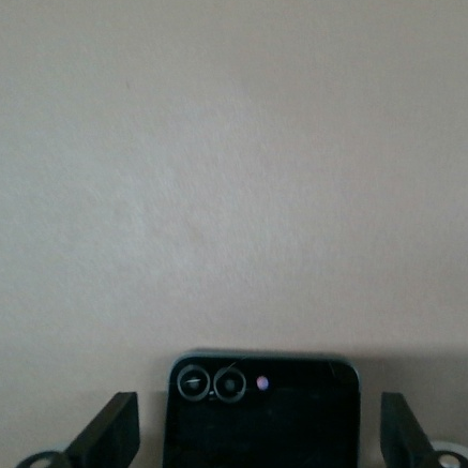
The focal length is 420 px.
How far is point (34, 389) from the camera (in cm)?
16.6
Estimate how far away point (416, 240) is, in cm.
17.5
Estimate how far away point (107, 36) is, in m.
0.184
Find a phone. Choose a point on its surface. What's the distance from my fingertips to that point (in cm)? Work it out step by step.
Where the fingertips would meet: pixel (260, 402), depth: about 16.4 cm
Phone: pixel (262, 425), depth: about 15.7 cm
Forward = object depth - fingertip depth = 15.7 - 16.4 = -0.7 cm
Right of the fingertips: about 0.2 cm
Down from the fingertips: about 0.6 cm
Total distance = sqrt(forward^2 + right^2 + down^2) = sqrt((-0.7)^2 + 0.2^2 + 0.6^2) = 0.9 cm
